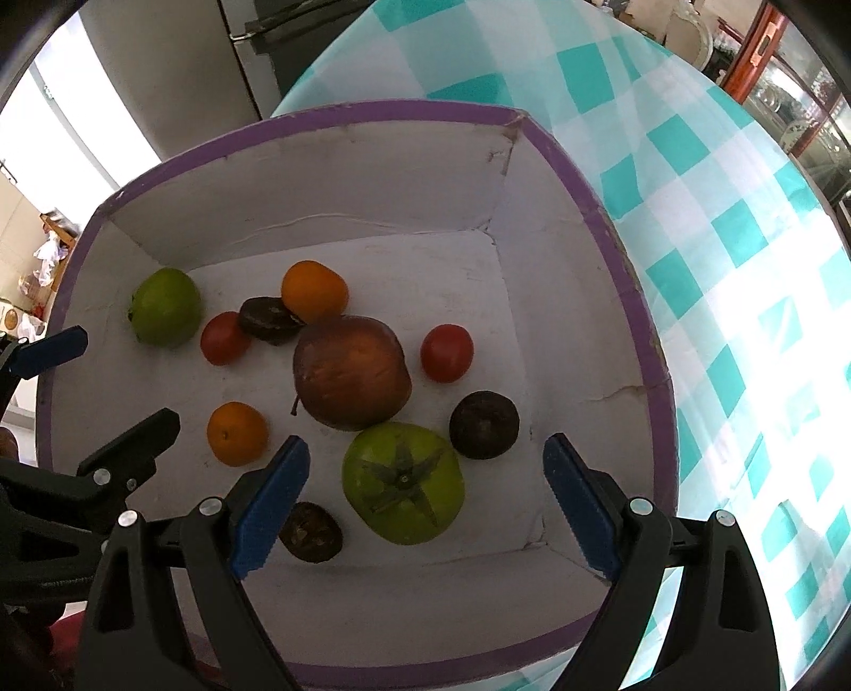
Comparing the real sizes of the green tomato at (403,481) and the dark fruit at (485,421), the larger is the green tomato.
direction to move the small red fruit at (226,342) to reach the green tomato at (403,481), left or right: right
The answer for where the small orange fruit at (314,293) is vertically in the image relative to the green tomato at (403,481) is up.
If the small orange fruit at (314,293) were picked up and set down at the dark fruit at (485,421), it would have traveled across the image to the right.
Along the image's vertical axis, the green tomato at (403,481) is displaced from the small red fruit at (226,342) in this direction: down.
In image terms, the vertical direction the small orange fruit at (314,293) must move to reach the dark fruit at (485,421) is down.
